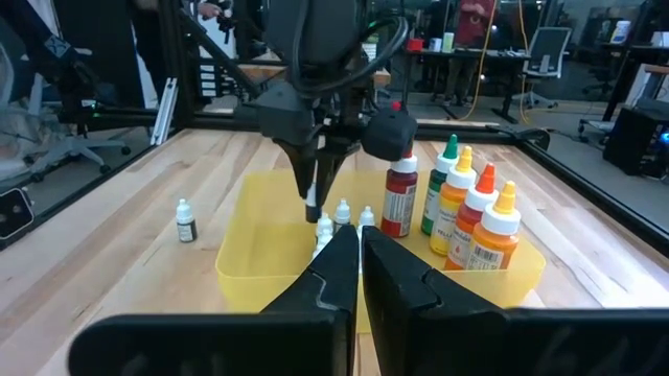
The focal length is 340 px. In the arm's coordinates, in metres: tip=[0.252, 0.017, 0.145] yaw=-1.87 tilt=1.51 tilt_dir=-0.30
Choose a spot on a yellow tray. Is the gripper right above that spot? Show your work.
Yellow tray: at (263, 259)
Going straight down, the gripper lands: below the picture
Offset right in the picture ≈ -0.082 m
Offset up in the picture ≈ 0.200 m
Picture right, in the arm's axes = (cos(yaw), sin(yaw)) = (cos(-1.87), sin(-1.87)) = (-0.295, -0.956)
Picture up, in the arm's axes = (-sin(yaw), cos(yaw)) = (0.956, -0.295)
Move = offset right * picture right + offset up * picture up = -0.082 * (-0.295, -0.956) + 0.200 * (0.956, -0.295) = (0.215, 0.019) m
Goal = tip + move = (0.252, 0.017) + (0.215, 0.019) = (0.467, 0.036) m
Length of the move = sqrt(0.215^2 + 0.019^2) = 0.216 m
Lined up (within 0.02 m)? 0.216 >= 0.02, so no
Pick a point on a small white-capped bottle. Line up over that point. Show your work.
Small white-capped bottle: at (186, 229)
Going straight down, the gripper lands: below the picture
Offset right in the picture ≈ -0.170 m
Offset up in the picture ≈ 0.225 m
Picture right, in the arm's axes = (cos(yaw), sin(yaw)) = (cos(-1.87), sin(-1.87)) = (-0.295, -0.956)
Picture up, in the arm's axes = (-sin(yaw), cos(yaw)) = (0.956, -0.295)
Move = offset right * picture right + offset up * picture up = -0.170 * (-0.295, -0.956) + 0.225 * (0.956, -0.295) = (0.265, 0.096) m
Goal = tip + move = (0.252, 0.017) + (0.265, 0.096) = (0.517, 0.113) m
Length of the move = sqrt(0.265^2 + 0.096^2) = 0.282 m
Lined up to begin with (within 0.02 m)? 0.282 >= 0.02, so no
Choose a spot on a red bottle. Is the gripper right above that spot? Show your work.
Red bottle: at (402, 175)
Going straight down, the gripper lands: below the picture
Offset right in the picture ≈ 0.065 m
Offset up in the picture ≈ 0.247 m
Picture right, in the arm's axes = (cos(yaw), sin(yaw)) = (cos(-1.87), sin(-1.87)) = (-0.295, -0.956)
Picture up, in the arm's axes = (-sin(yaw), cos(yaw)) = (0.956, -0.295)
Move = offset right * picture right + offset up * picture up = 0.065 * (-0.295, -0.956) + 0.247 * (0.956, -0.295) = (0.217, -0.135) m
Goal = tip + move = (0.252, 0.017) + (0.217, -0.135) = (0.469, -0.118) m
Length of the move = sqrt(0.217^2 + (-0.135)^2) = 0.256 m
Lined up (within 0.02 m)? 0.256 >= 0.02, so no
